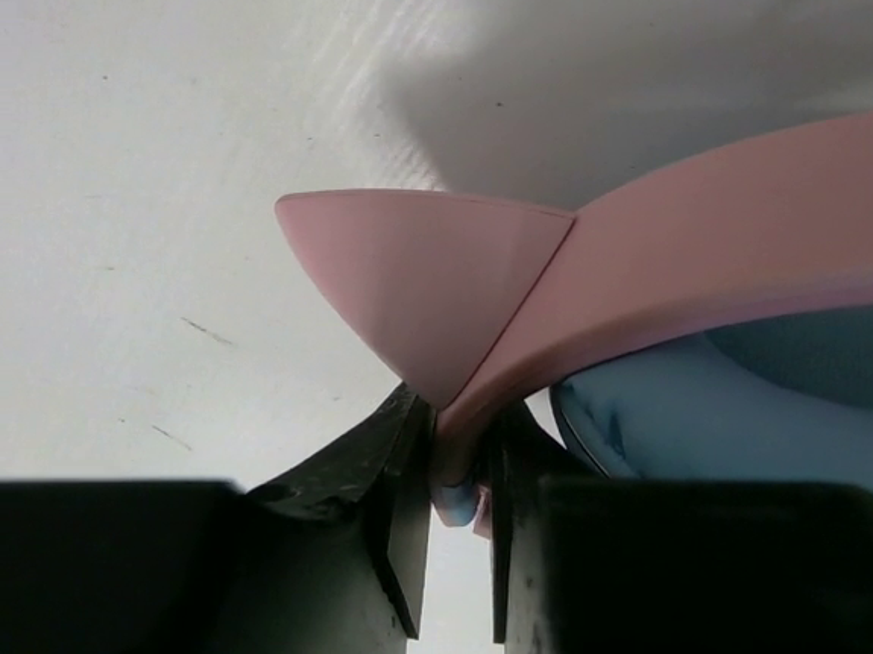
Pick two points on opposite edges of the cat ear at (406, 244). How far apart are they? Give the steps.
Physical size: about 3.9 cm
Endpoints: (328, 191), (511, 316)
Size in pixels = sqrt((511 - 328)^2 + (316 - 191)^2) = 222 px
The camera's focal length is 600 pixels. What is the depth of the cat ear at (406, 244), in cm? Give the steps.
Distance from the camera = focal length * physical size / size in pixels = 600 * 3.9 / 222 = 10.5 cm
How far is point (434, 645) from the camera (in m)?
0.299
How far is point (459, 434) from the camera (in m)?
0.110
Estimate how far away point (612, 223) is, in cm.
9.1
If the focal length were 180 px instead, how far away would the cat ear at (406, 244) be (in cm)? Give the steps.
Distance from the camera = focal length * physical size / size in pixels = 180 * 3.9 / 222 = 3.2 cm
